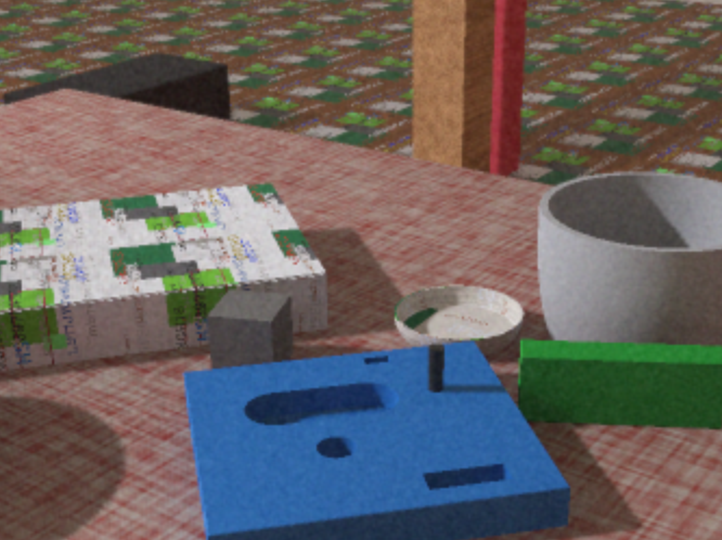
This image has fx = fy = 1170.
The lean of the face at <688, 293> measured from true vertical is 2 degrees.
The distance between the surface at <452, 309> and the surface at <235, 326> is 5.5 in.
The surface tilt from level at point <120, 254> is 0 degrees.
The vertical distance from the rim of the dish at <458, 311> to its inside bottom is 0.4 in.
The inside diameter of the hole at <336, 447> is 0.7 in.
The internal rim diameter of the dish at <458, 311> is 2.7 in.
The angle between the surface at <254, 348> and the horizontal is 90 degrees.
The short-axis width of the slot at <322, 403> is 1.2 in.
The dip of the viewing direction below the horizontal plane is 23 degrees.
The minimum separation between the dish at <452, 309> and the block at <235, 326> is 2.3 in.
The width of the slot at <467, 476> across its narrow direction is 0.5 in.
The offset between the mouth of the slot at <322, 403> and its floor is 0.5 in.
